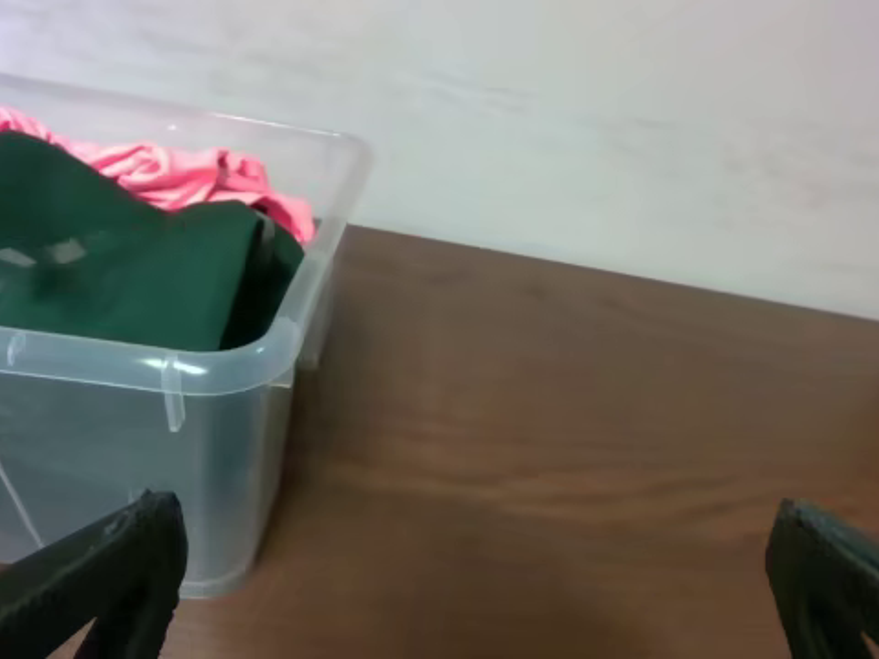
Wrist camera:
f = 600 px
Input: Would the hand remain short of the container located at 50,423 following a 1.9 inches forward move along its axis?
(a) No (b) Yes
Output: (b) Yes
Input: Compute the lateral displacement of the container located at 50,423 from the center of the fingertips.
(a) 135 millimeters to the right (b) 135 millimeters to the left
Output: (b) 135 millimeters to the left
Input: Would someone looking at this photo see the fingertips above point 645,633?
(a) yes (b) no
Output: (a) yes
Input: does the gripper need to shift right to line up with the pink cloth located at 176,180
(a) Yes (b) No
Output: (b) No
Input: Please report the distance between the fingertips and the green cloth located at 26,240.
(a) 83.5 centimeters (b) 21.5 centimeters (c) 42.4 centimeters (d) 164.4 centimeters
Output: (b) 21.5 centimeters
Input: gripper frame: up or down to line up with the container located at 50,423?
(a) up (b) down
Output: (b) down
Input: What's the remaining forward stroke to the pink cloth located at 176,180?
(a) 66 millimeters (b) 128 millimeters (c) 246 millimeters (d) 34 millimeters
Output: (c) 246 millimeters
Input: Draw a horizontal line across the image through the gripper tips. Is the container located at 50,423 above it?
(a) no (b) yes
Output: (b) yes
